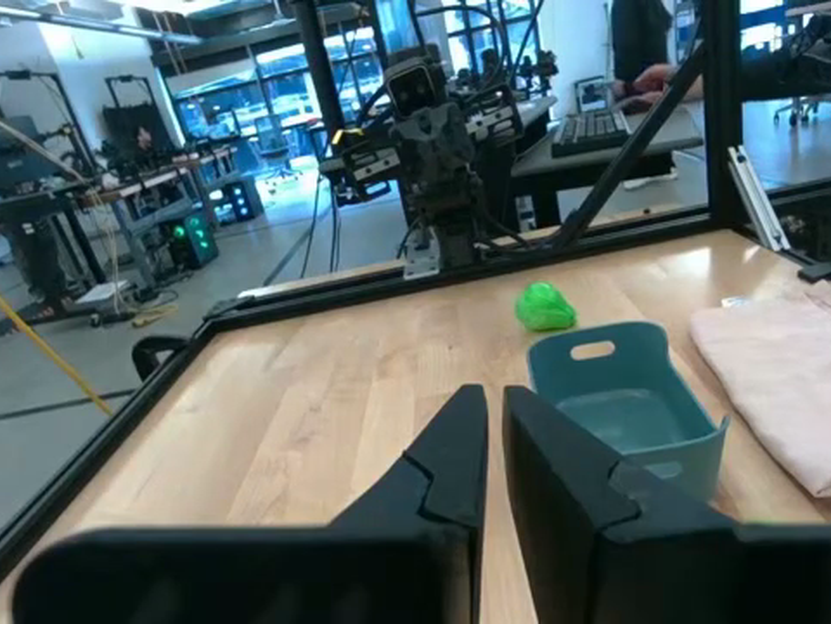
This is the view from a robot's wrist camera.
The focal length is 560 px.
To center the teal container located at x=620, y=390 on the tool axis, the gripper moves 126mm right and 149mm down.
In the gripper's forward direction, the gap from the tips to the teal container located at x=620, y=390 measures 297mm.
